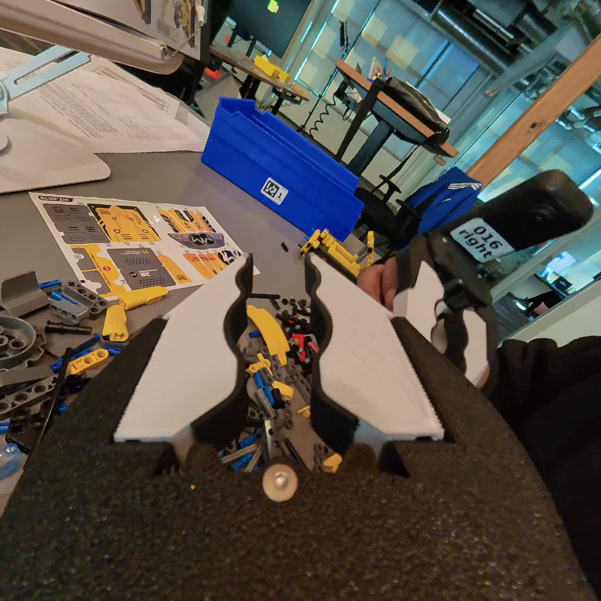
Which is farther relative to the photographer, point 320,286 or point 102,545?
point 320,286

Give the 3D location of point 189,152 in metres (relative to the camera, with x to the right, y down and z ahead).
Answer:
(-0.190, -0.254, 0.496)

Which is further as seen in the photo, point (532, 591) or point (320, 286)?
point (320, 286)

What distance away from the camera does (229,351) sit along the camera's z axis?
0.269 feet

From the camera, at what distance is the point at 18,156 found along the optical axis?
0.257 metres

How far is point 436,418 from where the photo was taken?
0.070 meters

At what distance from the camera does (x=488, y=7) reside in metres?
3.920

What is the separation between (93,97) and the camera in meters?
0.427

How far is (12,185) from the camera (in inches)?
9.17

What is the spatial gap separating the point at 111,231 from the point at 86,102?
284mm

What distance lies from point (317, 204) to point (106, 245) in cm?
34.3

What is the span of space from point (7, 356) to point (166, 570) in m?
0.165

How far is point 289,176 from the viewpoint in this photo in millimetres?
490

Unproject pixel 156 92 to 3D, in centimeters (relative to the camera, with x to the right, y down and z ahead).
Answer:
(-31.0, -45.0, 61.6)

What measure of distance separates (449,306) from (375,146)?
1.641m

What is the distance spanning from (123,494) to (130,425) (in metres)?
0.016

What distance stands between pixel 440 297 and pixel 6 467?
0.834ft

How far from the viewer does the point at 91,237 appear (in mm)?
251

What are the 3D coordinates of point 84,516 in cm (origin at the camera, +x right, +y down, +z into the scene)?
(-3.6, 3.6, 5.0)

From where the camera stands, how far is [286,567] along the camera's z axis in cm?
4.5
